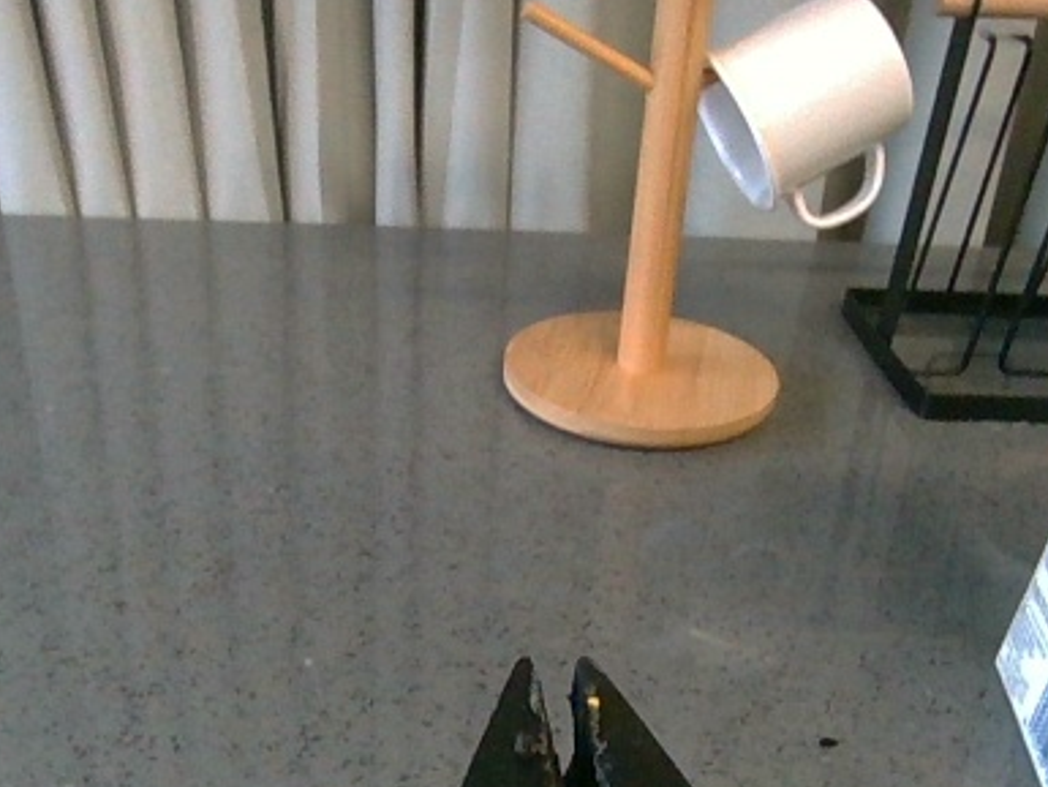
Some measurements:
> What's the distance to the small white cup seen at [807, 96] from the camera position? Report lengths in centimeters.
42.2 centimeters
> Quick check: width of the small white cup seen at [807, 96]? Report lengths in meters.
0.081 meters
